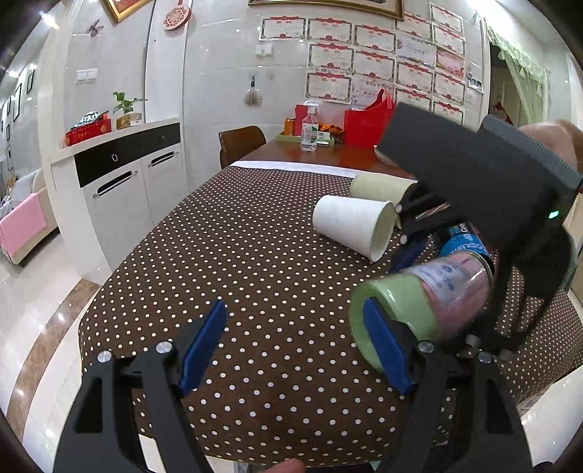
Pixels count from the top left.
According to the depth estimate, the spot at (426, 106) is 105.0 centimeters from the camera.
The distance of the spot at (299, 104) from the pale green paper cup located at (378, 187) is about 105.7 centimeters.
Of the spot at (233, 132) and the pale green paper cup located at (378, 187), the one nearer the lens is the pale green paper cup located at (378, 187).
